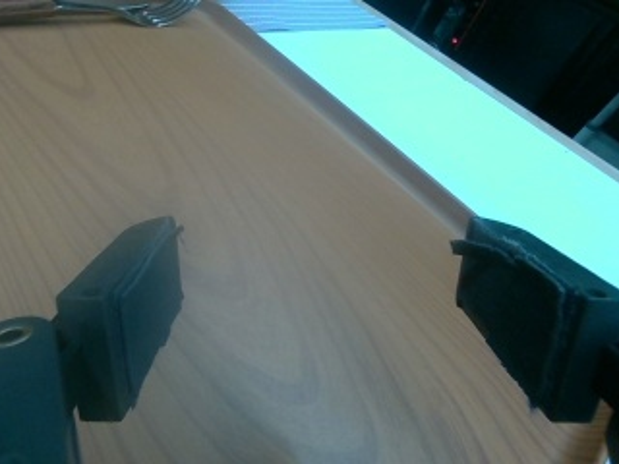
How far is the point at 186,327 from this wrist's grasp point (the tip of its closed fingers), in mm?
60

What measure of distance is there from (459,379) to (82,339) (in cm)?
14.9

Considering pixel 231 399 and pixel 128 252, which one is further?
pixel 231 399

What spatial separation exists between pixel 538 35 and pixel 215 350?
5.996ft

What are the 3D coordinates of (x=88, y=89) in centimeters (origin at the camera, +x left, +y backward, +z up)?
(11.5, -21.2, 7.4)

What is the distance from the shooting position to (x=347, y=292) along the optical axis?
7.09 inches

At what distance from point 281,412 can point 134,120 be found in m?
0.157

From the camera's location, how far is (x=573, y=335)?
0.072 m

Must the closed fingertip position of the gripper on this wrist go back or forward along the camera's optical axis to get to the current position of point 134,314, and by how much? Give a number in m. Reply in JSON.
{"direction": "back", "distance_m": 0.042}

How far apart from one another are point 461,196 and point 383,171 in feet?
0.192

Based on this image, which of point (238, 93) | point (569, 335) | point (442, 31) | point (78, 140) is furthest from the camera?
point (442, 31)

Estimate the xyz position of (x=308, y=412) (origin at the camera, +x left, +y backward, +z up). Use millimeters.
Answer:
(0, -139, -60)

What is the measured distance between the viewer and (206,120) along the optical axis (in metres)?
0.228

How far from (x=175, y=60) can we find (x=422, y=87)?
22.1cm

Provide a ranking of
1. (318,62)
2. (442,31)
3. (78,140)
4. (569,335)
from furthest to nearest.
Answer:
(442,31)
(318,62)
(78,140)
(569,335)

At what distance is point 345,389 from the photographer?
149 mm

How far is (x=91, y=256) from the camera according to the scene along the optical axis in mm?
149

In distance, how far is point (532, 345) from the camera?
0.079 m

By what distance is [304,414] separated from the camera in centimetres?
13.8

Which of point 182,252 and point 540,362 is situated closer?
point 540,362

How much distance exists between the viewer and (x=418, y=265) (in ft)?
0.681

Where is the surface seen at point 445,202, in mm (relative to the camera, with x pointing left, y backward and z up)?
(-77, -244, 17)

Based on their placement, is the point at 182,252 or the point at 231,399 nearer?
the point at 231,399

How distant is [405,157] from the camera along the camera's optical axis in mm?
257

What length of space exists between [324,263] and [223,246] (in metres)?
0.045

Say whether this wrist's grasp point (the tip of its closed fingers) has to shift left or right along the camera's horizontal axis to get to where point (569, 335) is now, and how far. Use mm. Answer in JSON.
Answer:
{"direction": "right", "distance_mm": 41}

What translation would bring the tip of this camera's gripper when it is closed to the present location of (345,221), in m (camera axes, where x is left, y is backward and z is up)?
(-0.015, -0.098, 0.012)
